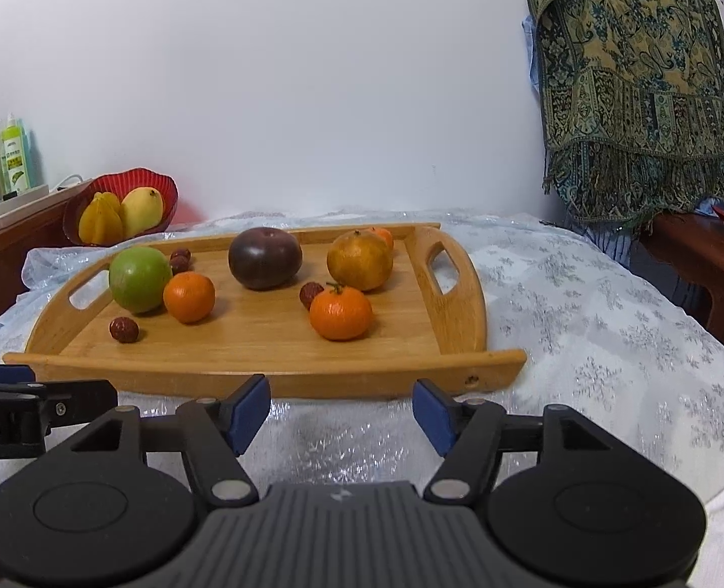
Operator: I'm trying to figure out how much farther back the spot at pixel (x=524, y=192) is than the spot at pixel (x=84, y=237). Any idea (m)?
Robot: 0.237 m
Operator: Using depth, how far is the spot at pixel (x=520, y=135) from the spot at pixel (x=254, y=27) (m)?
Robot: 0.559 m
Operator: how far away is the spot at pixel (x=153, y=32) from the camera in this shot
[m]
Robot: 0.529 m
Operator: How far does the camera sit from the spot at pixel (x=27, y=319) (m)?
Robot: 0.314 m
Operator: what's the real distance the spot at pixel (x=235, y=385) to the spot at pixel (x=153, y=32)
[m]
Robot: 0.748 m
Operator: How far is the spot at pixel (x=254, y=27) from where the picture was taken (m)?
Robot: 0.552 m
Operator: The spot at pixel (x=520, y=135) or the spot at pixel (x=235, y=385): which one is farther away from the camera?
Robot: The spot at pixel (x=520, y=135)
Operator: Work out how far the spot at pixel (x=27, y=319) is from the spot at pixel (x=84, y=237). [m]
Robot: 0.208 m
